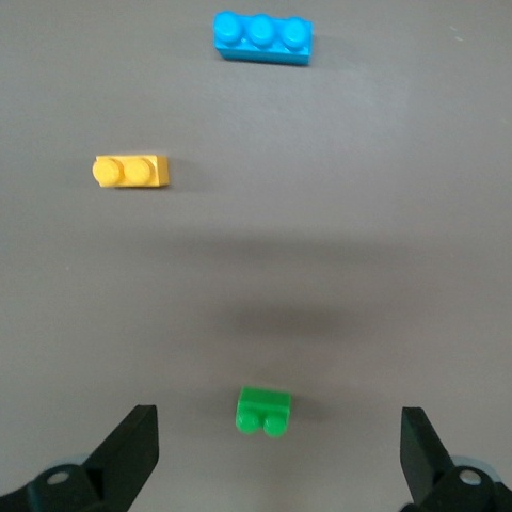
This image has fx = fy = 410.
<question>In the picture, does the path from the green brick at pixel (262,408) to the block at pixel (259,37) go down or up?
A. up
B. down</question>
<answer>A. up</answer>
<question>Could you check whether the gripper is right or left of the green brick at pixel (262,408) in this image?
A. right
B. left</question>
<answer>A. right</answer>
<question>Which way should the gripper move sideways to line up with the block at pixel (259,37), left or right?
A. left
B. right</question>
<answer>A. left</answer>
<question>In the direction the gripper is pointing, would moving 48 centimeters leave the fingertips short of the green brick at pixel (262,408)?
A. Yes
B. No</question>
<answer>B. No</answer>
